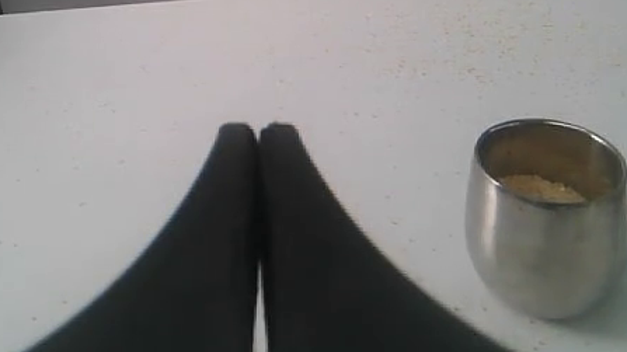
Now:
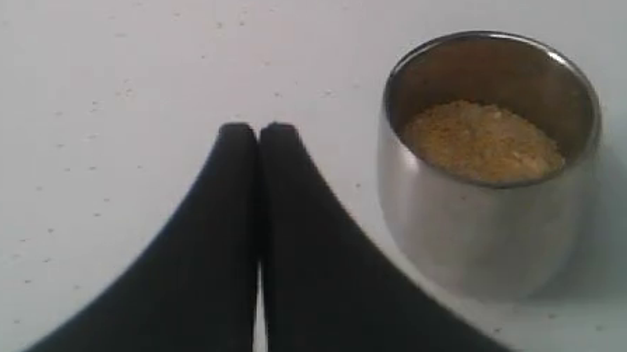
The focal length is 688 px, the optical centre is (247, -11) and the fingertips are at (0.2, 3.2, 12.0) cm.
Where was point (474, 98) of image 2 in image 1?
[546, 176]
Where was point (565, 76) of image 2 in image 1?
[603, 152]
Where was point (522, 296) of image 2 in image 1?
[565, 316]
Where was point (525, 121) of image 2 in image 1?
[580, 197]
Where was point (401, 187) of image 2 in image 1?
[486, 221]
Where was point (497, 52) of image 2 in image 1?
[560, 139]
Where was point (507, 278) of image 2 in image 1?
[551, 290]
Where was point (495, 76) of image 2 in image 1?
[560, 159]
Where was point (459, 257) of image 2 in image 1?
[517, 266]
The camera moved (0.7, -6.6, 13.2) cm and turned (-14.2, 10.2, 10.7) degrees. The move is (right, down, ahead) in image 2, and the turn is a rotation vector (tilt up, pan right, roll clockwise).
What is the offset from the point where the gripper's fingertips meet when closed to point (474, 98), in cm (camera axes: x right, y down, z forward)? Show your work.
Same point in image 1: (546, 176)
Lens distortion: small
Corrected for the turn = (546, 176) rotated by (14.2, -10.2, -10.7) degrees = (415, -46)
Shift in y = -46 - 98 = -144 px
Pixels from centre = -46 - (-11) = -35 px
Depth = (focal length × move down - pixels from centre × move ahead) / shift = (688 × (-6.6) - (-35) × 13.2) / (-144) = (-4540.8 - (-462)) / (-144) = -4078.8 / (-144) = 28.3 cm
Right of the camera = (x - centre x) × depth / focal length = (474 - 247) × 28.3 / 688 = 9.3 cm
Down from the camera = (y - centre y) × depth / focal length = (98 - (-11)) × 28.3 / 688 = 4.5 cm
From the fingertips = (right, down, depth) - fingertips = (9.3, 4.5, 28.3) - (0.2, 3.2, 12.0) = (9.1, 1.3, 16.3) cm
Between the fingers? no
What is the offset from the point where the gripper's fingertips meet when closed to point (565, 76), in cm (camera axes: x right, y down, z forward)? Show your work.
Same point in image 1: (603, 152)
Lens distortion: small
Corrected for the turn = (603, 152) rotated by (14.2, -10.2, -10.7) degrees = (462, -78)
Shift in y = -78 - 76 = -154 px
Pixels from centre = -78 - (-11) = -67 px
Depth = (focal length × move down - pixels from centre × move ahead) / shift = (688 × (-6.6) - (-67) × 13.2) / (-154) = (-4540.8 - (-884.4)) / (-154) = -3656.4 / (-154) = 23.7 cm
Right of the camera = (x - centre x) × depth / focal length = (565 - 247) × 23.7 / 688 = 11.0 cm
Down from the camera = (y - centre y) × depth / focal length = (76 - (-11)) × 23.7 / 688 = 3.0 cm
From the fingertips = (right, down, depth) - fingertips = (11.0, 3.0, 23.7) - (0.2, 3.2, 12.0) = (10.8, -0.2, 11.7) cm
Between the fingers? no
